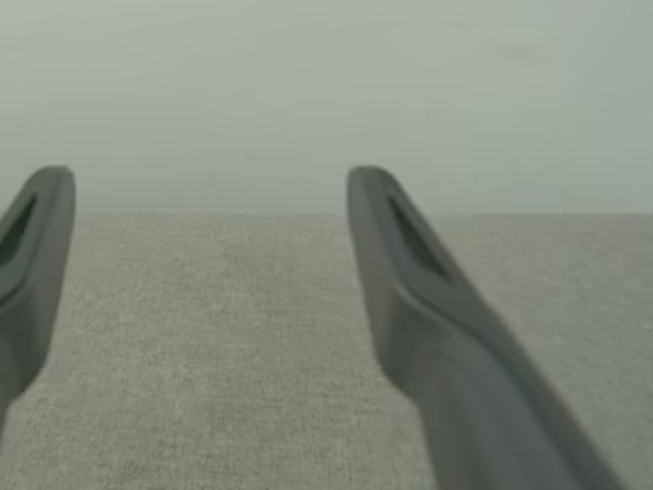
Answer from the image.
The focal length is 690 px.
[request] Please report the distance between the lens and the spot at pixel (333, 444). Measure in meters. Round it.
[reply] Somewhere near 0.30 m.
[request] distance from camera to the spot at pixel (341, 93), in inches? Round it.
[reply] 25 in.
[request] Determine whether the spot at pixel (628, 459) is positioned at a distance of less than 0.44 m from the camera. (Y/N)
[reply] Y
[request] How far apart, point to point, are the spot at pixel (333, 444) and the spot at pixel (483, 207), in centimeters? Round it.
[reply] Somewhere around 43 cm.
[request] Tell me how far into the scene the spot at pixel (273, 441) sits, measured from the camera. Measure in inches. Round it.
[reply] Looks like 12 in.
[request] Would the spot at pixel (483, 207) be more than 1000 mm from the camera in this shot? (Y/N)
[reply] N
